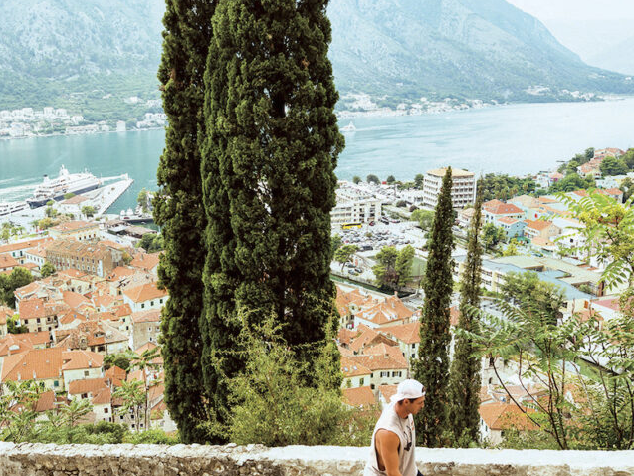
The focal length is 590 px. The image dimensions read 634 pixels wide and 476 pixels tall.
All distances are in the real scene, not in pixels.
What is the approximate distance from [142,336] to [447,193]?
96.1 ft

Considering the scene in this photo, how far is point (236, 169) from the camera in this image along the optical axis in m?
7.03

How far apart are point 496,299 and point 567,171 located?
85.1 meters

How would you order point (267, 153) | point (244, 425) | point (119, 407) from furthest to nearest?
point (119, 407) > point (267, 153) > point (244, 425)

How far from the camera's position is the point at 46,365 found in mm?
26408

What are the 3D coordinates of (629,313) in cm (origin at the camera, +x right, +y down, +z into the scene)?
(267, 66, 540)

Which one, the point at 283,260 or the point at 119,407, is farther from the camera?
the point at 119,407

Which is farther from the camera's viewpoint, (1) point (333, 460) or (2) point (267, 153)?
(2) point (267, 153)

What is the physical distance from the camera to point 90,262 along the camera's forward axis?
2147 inches

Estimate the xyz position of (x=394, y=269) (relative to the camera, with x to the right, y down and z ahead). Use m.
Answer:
(7.01, 2.95, 55.66)

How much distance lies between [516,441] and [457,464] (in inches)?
155

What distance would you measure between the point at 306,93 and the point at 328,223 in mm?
1609

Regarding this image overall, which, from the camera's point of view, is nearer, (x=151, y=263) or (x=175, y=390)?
(x=175, y=390)

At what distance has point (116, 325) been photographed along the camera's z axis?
3788 cm

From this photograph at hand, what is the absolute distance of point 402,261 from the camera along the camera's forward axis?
54756 millimetres

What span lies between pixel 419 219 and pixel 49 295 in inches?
1788

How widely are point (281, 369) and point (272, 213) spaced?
74.7 inches

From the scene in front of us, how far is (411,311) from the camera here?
4526 centimetres

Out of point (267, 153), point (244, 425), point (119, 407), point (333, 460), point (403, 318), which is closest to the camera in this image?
point (333, 460)

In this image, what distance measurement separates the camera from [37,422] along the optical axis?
1024 centimetres

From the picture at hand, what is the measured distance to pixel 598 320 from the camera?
516cm

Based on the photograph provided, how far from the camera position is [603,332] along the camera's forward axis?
486 cm

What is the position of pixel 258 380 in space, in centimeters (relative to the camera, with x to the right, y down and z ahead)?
(-62, 149, 604)
